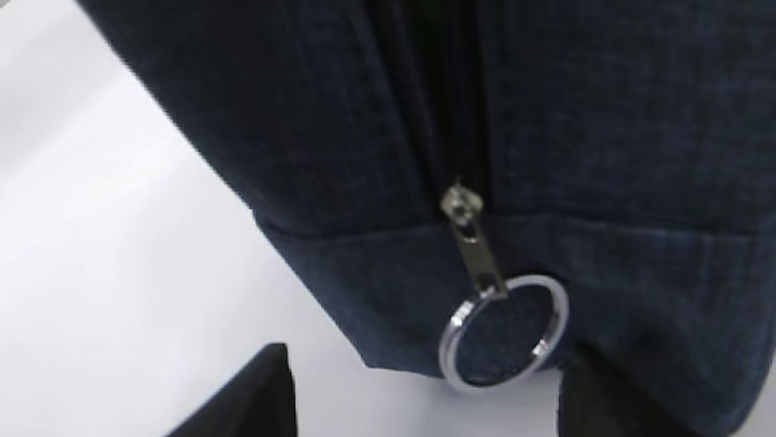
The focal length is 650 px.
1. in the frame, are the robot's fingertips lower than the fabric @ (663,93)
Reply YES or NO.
YES
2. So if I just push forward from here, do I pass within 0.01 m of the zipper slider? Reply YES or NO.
NO
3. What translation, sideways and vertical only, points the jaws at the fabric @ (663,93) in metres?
right: 0.031 m; up: 0.056 m
